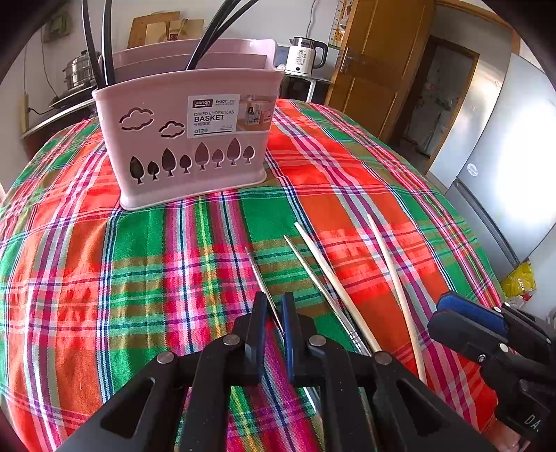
Q: Could you work out the distance between the spot at (443, 188) and the thin metal chopstick near (262, 283)? Use millimeters. Leave out the unit.
A: 2906
Q: What's the 3D distance the plaid worktop near (104, 278) to the pink basket near (187, 138)? Use millimeters. Leave out the unit.
A: 120
Q: what is distance of the plaid worktop near (104, 278) to the camera
Use millimeters. Leave out the unit.
A: 113
Q: Guess how far the spot at (222, 154) is from the lens. Use millimeters. Leave out the unit.
A: 166
